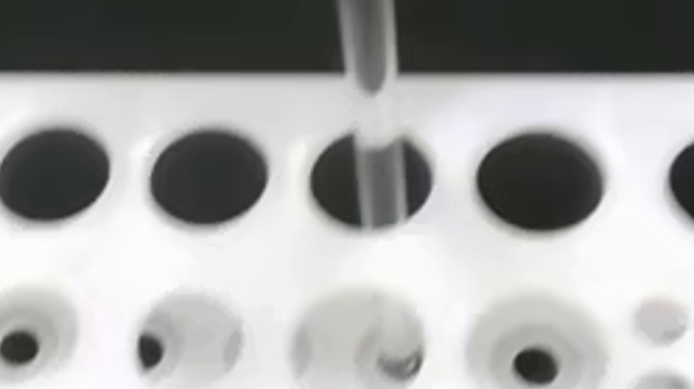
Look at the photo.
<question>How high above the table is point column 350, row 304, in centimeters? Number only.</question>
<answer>8.5</answer>
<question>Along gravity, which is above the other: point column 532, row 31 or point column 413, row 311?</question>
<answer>point column 413, row 311</answer>
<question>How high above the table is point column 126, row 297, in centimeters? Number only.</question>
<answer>8.9</answer>
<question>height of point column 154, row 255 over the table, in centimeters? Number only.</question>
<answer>8.9</answer>
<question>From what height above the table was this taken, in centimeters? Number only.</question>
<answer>34.6</answer>
